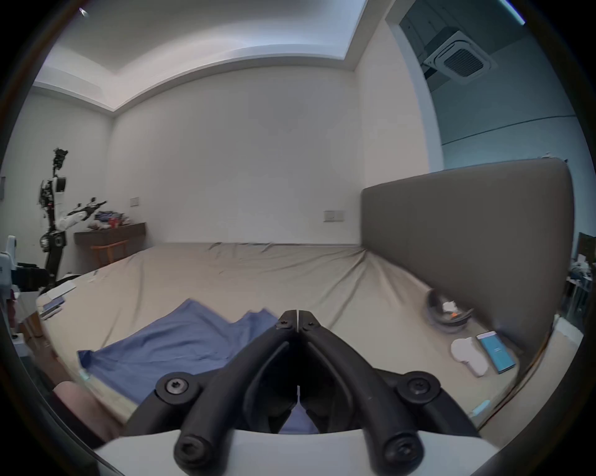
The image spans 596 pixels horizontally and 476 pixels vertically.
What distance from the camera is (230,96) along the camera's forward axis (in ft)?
4.41

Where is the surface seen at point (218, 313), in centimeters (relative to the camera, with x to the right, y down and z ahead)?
(-28.3, 26.9, 55.7)

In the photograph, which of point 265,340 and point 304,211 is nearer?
point 265,340

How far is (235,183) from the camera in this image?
145.1 cm

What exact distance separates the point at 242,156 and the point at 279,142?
358 mm

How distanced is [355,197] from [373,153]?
425 millimetres

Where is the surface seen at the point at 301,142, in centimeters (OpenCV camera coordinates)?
(3.5, -85.8, 142.6)

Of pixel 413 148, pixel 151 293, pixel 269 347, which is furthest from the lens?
pixel 413 148

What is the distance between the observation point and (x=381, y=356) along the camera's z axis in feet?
1.23

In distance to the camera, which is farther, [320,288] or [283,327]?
[320,288]

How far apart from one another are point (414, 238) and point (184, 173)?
190.9cm

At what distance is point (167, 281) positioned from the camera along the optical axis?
72.9cm

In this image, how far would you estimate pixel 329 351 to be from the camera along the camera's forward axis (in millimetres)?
66

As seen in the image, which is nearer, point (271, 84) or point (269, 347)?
point (269, 347)

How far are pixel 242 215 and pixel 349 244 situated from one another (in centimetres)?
98.1

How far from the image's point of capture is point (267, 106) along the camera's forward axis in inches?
54.10

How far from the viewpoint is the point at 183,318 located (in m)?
0.47

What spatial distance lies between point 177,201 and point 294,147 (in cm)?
123.7

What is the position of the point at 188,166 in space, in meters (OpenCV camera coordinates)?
(-1.059, -0.699, 1.413)

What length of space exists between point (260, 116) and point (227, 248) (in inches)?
50.13

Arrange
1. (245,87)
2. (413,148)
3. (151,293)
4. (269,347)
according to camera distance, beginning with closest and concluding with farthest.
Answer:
(269,347), (151,293), (413,148), (245,87)

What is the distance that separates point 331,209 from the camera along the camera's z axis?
58.75 inches

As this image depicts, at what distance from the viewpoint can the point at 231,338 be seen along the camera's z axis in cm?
43.0
